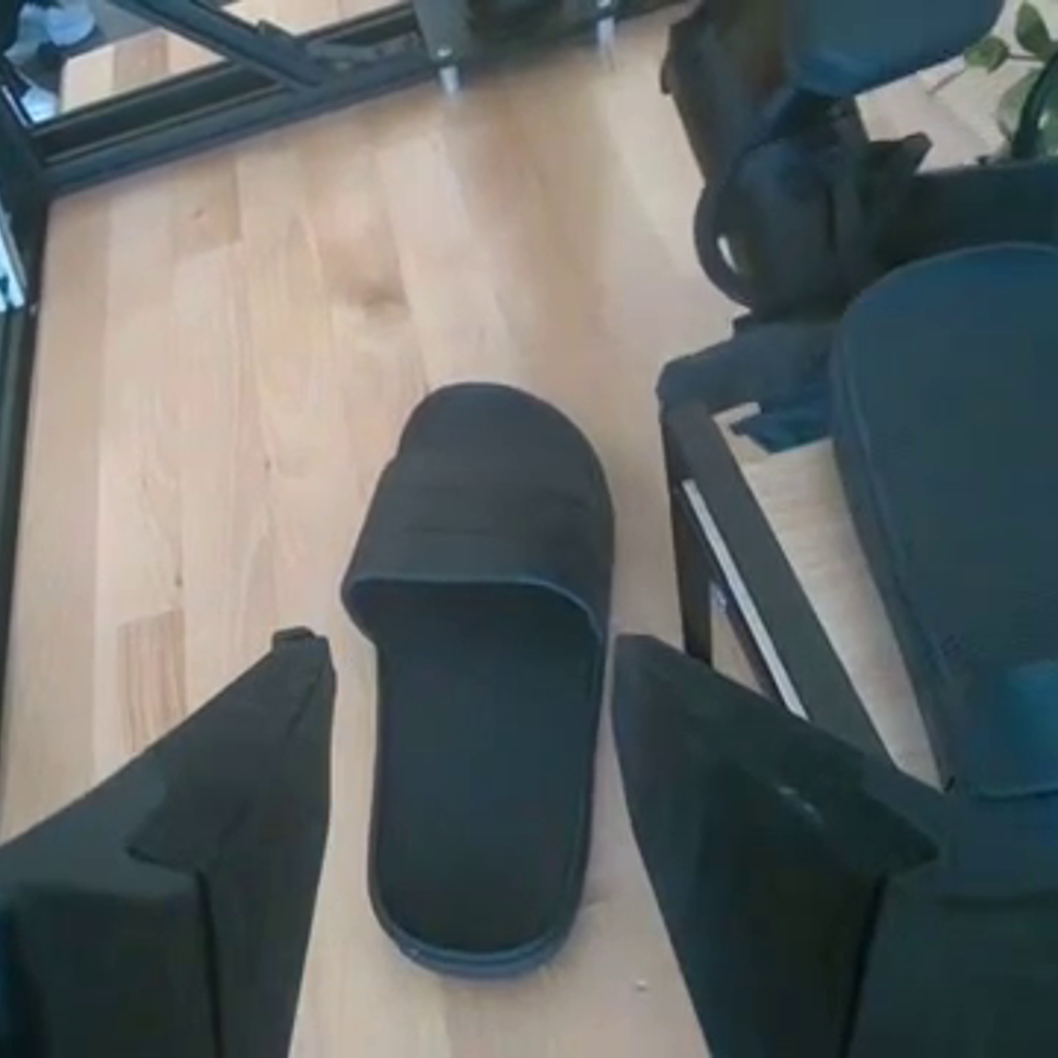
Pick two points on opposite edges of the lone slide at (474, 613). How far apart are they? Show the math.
Actual span ≈ 25.2 cm
Edges: (449, 968), (491, 385)
Apparent span = √((491 - 449)² + (968 - 385)²) = 585 px
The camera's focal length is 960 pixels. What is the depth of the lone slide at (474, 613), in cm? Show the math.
Distance = focal length × actual span / apparent span = 960 × 25.2 / 585 = 41.4 cm
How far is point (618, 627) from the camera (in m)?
0.41
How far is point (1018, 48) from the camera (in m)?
0.44
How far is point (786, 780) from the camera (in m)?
0.07
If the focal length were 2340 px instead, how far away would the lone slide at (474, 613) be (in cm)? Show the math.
Distance = focal length × actual span / apparent span = 2340 × 25.2 / 585 = 100.8 cm
